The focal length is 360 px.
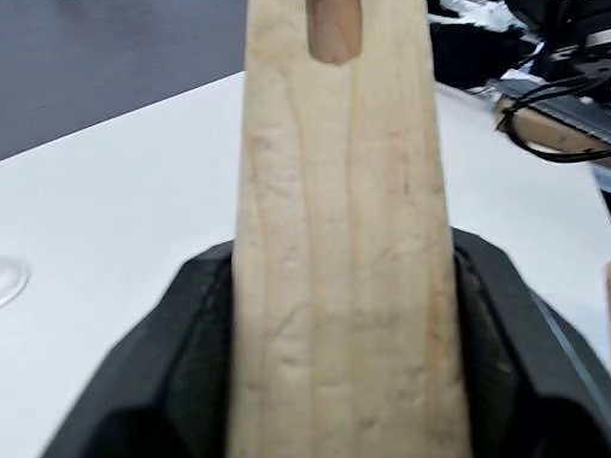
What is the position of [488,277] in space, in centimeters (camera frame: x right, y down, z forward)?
(3.1, 0.8, 6.0)

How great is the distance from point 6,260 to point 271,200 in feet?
1.153

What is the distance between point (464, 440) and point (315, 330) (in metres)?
0.031

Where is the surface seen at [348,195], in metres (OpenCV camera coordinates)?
(0.008, -0.006, 0.069)

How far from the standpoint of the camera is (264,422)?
63 millimetres

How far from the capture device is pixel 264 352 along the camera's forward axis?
0.065m

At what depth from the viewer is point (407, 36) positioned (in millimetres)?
72

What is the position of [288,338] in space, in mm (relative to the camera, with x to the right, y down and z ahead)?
(-3, 19, 64)

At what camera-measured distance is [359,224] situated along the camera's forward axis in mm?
67

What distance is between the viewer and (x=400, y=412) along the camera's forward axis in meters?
0.061

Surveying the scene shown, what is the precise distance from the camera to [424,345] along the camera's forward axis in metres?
0.063

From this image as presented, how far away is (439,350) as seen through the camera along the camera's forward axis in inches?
2.49

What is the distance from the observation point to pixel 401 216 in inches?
2.65

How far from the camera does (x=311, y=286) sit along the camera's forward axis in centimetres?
6.5

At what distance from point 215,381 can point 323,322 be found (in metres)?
0.021

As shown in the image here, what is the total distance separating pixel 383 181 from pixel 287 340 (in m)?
0.034

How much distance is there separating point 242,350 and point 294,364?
1.0 cm

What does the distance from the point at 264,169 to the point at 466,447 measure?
61 mm
